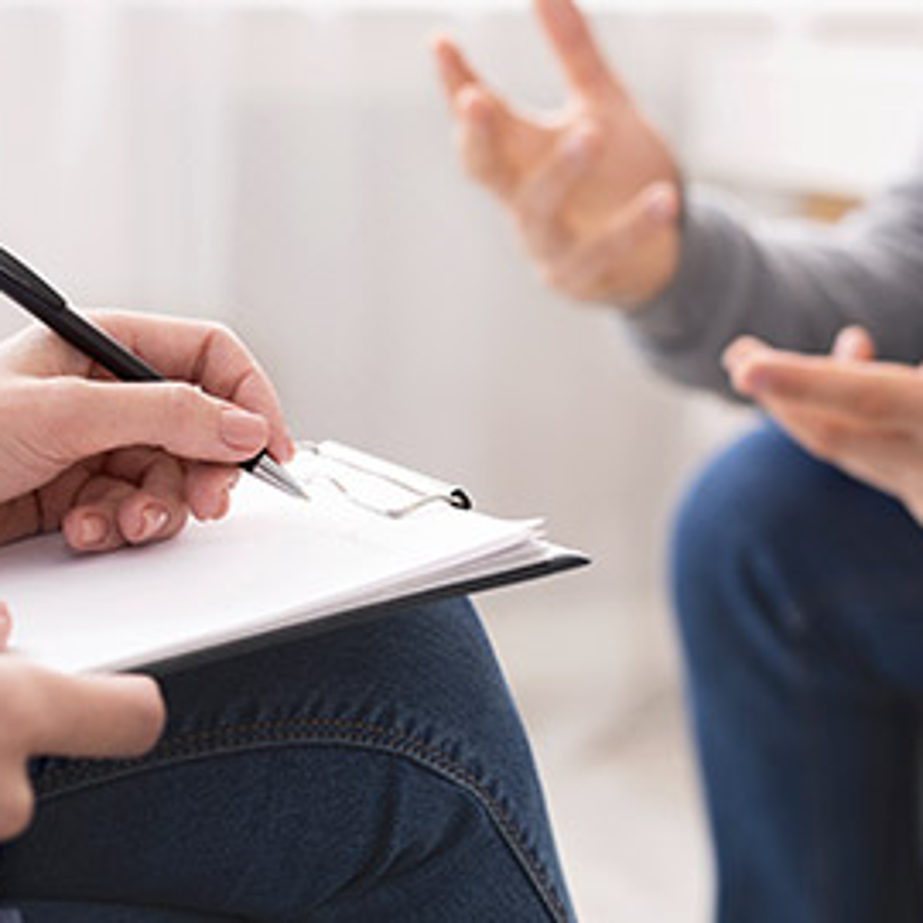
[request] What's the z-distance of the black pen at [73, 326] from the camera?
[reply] The depth of the black pen at [73, 326] is 84.3 centimetres.
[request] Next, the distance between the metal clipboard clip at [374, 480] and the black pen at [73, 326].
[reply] A straight line from the metal clipboard clip at [374, 480] to the black pen at [73, 326] would be 10.5 centimetres long.
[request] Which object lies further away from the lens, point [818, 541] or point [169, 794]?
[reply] Between point [818, 541] and point [169, 794], the one lying at greater depth is point [818, 541].
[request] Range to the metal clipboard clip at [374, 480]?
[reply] In this image, the depth of the metal clipboard clip at [374, 480] is roughly 88.2 centimetres.
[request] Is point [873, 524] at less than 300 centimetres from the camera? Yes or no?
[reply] Yes
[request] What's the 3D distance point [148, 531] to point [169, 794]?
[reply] As the crow flies, point [148, 531] to point [169, 794] is 7.9 centimetres.
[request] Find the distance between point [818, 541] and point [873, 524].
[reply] Going straight from point [818, 541] to point [873, 524] covers 2.6 centimetres.
